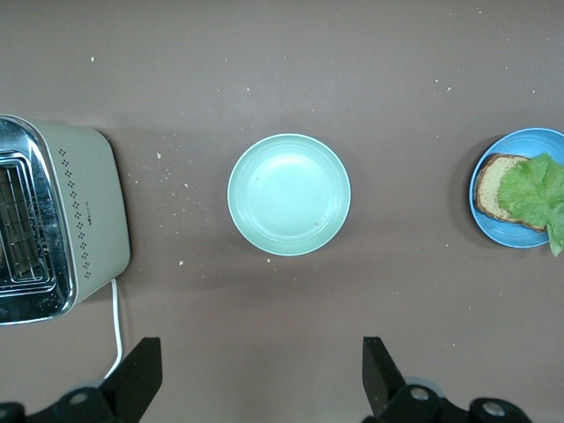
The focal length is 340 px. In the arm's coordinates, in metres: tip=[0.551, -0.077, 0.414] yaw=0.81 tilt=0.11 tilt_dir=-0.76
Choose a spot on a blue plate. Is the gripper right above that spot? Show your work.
Blue plate: pixel (288, 189)
Where the gripper would land: (278, 204)
Gap right in the picture ≈ 0.017 m
Gap up in the picture ≈ 0.024 m
Picture right, in the arm's axes = (cos(yaw), sin(yaw)) = (cos(0.81), sin(0.81)) = (0.689, 0.724)
Picture up, in the arm's axes = (-sin(yaw), cos(yaw)) = (-0.724, 0.689)
Move = gap right · picture right + gap up · picture up = 0.017 · (0.689, 0.724) + 0.024 · (-0.724, 0.689) = (-0.006, 0.029) m
Goal = tip + move = (0.551, -0.077) + (-0.006, 0.029) = (0.545, -0.048) m
Distance to move = √((-0.006)² + 0.029²) = 0.030 m
Lined up (within 0.02 m)? 0.030 ≥ 0.02, so no
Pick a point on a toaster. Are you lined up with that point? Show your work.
Toaster: pixel (63, 224)
Where the gripper would land: (278, 204)
Gap right in the picture ≈ -0.252 m
Gap up in the picture ≈ 0.010 m, after correcting for the viewing angle (in raw pixels, the point is below the landing spot)
Picture right, in the arm's axes = (cos(yaw), sin(yaw)) = (cos(0.81), sin(0.81)) = (0.689, 0.724)
Picture up, in the arm's axes = (-sin(yaw), cos(yaw)) = (-0.724, 0.689)
Move = gap right · picture right + gap up · picture up = -0.252 · (0.689, 0.724) + 0.010 · (-0.724, 0.689) = (-0.181, -0.176) m
Goal = tip + move = (0.551, -0.077) + (-0.181, -0.176) = (0.370, -0.253) m
Distance to move = √((-0.181)² + (-0.176)²) = 0.252 m
Lined up (within 0.02 m)? 0.252 ≥ 0.02, so no
